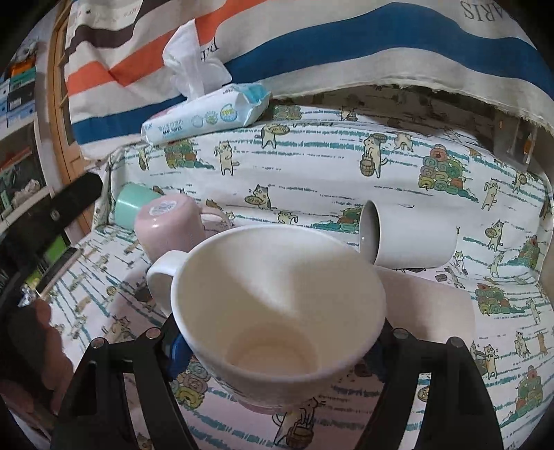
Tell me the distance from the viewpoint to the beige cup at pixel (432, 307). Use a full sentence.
From where the picture was taken, the beige cup at pixel (432, 307) is about 112 mm away.
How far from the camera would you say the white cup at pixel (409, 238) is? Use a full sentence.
The photo places the white cup at pixel (409, 238) at a depth of 189 mm.
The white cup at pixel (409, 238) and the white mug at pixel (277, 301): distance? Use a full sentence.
A string stretched from the white cup at pixel (409, 238) to the white mug at pixel (277, 301) would measure 154 mm.
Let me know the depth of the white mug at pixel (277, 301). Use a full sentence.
The white mug at pixel (277, 301) has a depth from the camera of 127 mm.
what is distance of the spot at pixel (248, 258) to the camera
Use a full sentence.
The depth at the spot at pixel (248, 258) is 117 mm.
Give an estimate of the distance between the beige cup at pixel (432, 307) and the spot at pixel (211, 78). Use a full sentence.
distance from the beige cup at pixel (432, 307) to the spot at pixel (211, 78) is roughly 408 mm
